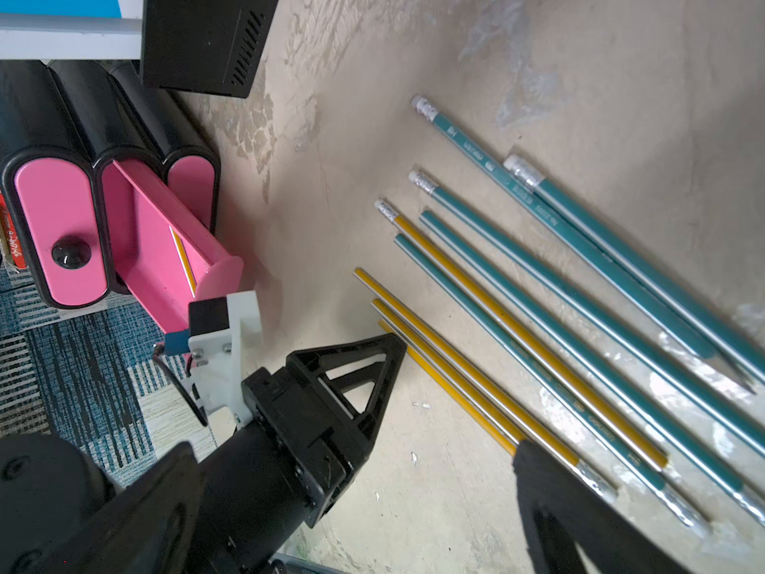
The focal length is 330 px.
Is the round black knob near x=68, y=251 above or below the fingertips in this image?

Above.

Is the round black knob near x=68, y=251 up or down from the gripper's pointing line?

Down.

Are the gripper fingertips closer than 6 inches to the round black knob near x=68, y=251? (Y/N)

N.

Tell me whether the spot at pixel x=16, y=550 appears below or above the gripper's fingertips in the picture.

Below.

